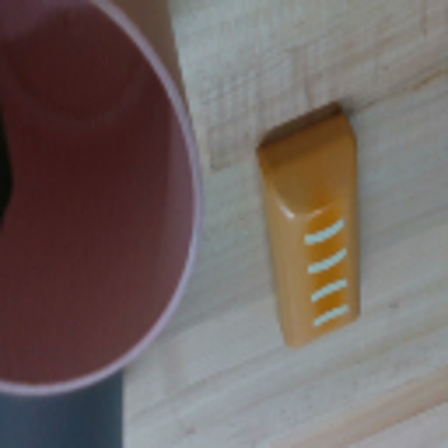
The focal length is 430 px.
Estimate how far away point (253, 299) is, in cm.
25.5
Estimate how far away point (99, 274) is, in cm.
12.6
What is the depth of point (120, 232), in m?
0.132
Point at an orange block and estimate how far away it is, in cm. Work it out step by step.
Location: (320, 229)
Edges: (270, 235), (357, 224)
Span in the image = sqrt((357 - 270)^2 + (235 - 224)^2) = 88 px
Physical span ≈ 4.3 cm
Distance = focal length * physical span / span in the image = 430 * 4.3 / 88 = 21.0 cm
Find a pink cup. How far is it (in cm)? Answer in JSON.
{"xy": [89, 194], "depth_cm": 14.5}
